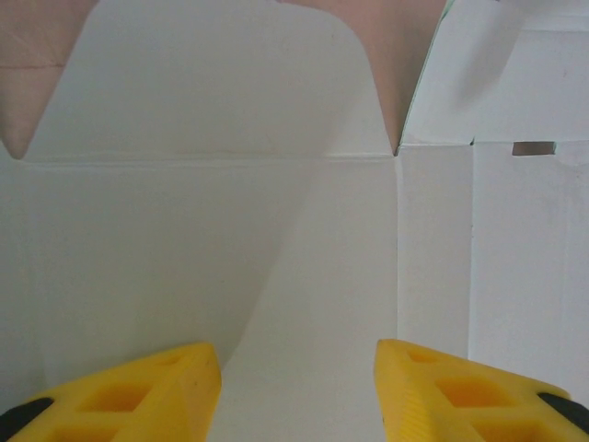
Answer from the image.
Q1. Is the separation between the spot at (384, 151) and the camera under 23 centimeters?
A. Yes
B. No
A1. A

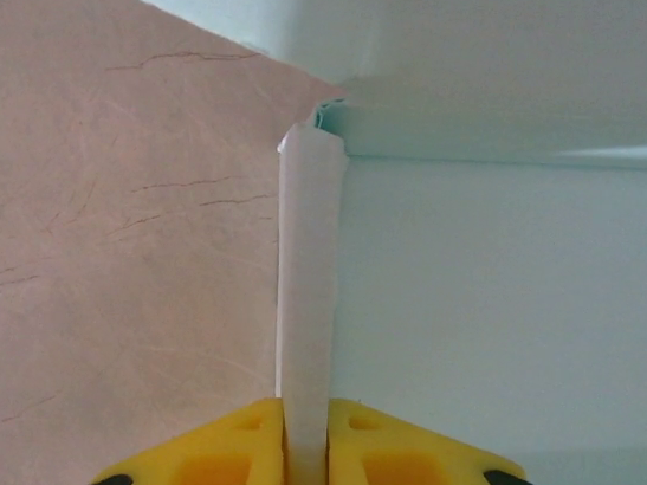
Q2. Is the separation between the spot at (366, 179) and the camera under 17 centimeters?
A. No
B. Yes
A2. B

